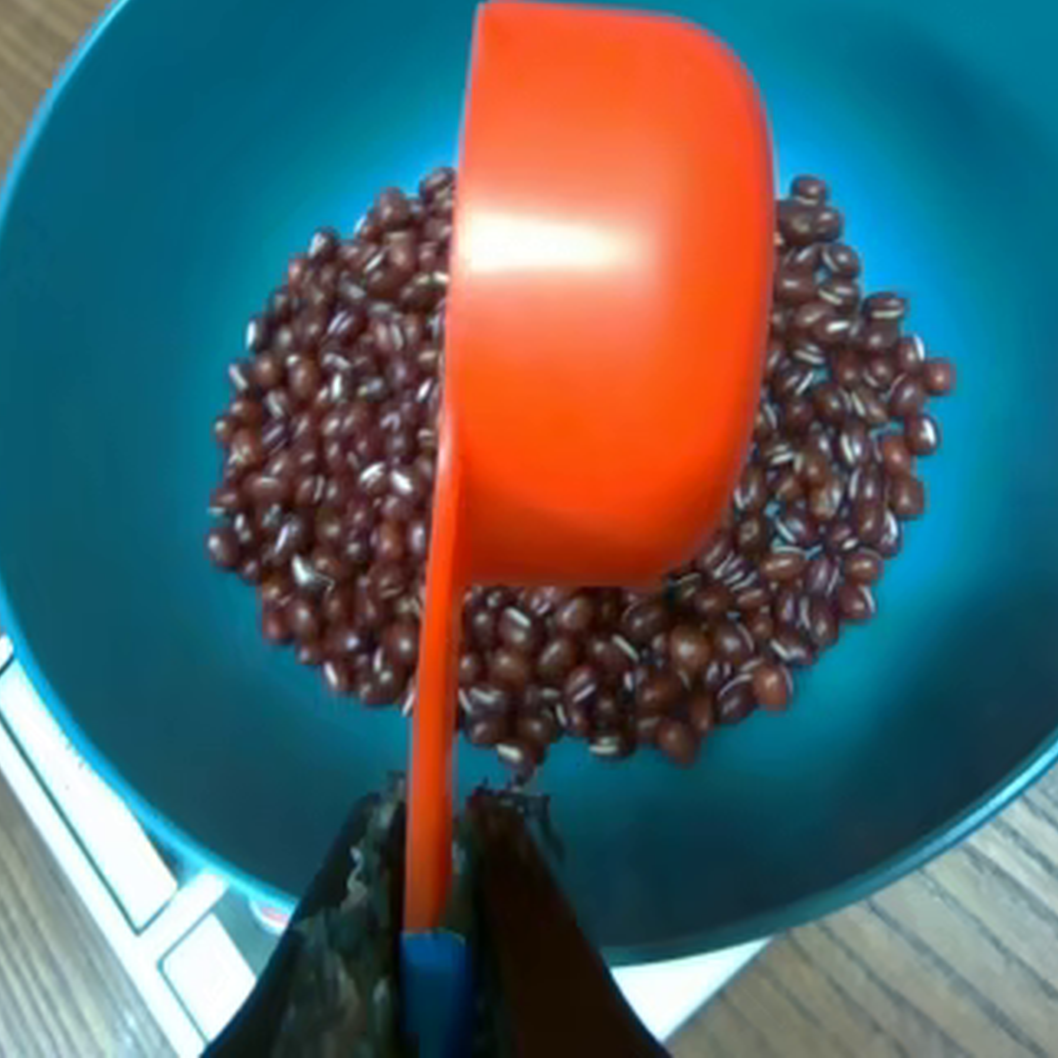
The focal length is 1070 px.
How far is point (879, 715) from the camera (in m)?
0.16
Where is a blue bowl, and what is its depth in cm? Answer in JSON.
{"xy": [954, 27], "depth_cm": 15.3}
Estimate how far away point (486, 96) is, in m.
0.10
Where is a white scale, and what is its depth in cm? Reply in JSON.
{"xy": [191, 931], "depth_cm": 21.2}
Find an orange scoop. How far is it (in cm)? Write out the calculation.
Position in the image: (614, 240)
Edges: (440, 463), (731, 487)
Span in pixels = √((731 - 440)² + (487 - 463)²) = 292 px
Actual span ≈ 2.8 cm
Distance from the camera = focal length · actual span / span in pixels = 1070 · 2.8 / 292 = 10.3 cm
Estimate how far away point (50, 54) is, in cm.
31.3
